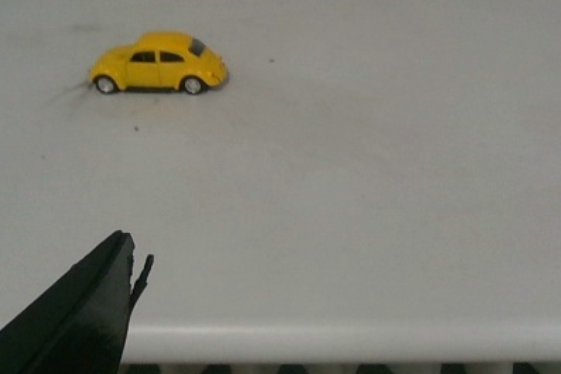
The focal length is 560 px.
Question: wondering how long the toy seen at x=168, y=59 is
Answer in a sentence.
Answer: The real-world length of the toy seen at x=168, y=59 comes to approximately 110 millimetres.

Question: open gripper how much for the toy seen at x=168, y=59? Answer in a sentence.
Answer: The breadth of the toy seen at x=168, y=59 is about 48 millimetres.

